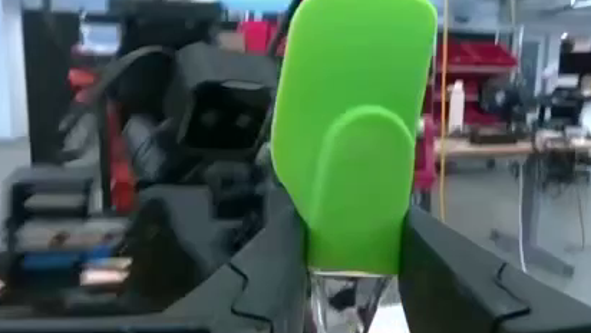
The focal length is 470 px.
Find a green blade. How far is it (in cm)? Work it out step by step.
Location: (362, 36)
Opposite edges: (275, 115), (415, 138)
Apparent span = sqrt((415 - 275)**2 + (138 - 115)**2) = 142 px
Actual span ~ 2.9 cm
Depth = focal length * actual span / apparent span = 470 * 2.9 / 142 = 9.6 cm
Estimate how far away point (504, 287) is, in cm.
6.6
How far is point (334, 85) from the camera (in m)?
0.094
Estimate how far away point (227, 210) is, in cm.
24.0
